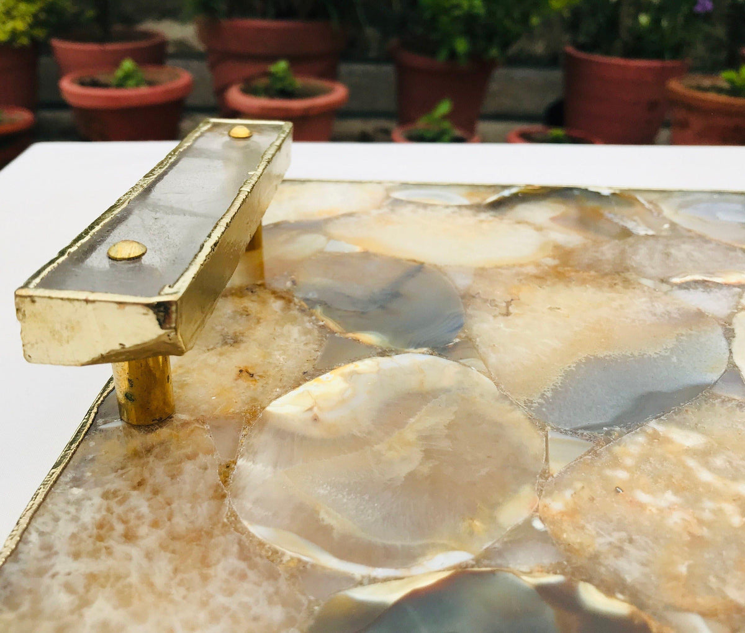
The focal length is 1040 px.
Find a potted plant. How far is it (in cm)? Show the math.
Pixel: (126, 100)
Endpoints: (67, 102), (183, 100)
Size in pixels = sqrt((183 - 67)**2 + (102 - 100)**2) = 116 px
Actual size ~ 19.2 cm
Depth = focal length * actual size / size in pixels = 1040 * 19.2 / 116 = 172.1 cm
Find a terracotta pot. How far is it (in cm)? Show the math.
Pixel: (268, 48)
Endpoints: (207, 51), (343, 46)
Size in pixels = sqrt((343 - 207)**2 + (51 - 46)**2) = 136 px
Actual size ~ 23.5 cm
Depth = focal length * actual size / size in pixels = 1040 * 23.5 / 136 = 179.7 cm
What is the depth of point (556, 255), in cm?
97.7
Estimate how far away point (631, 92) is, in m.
1.817
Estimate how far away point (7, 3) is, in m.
1.818
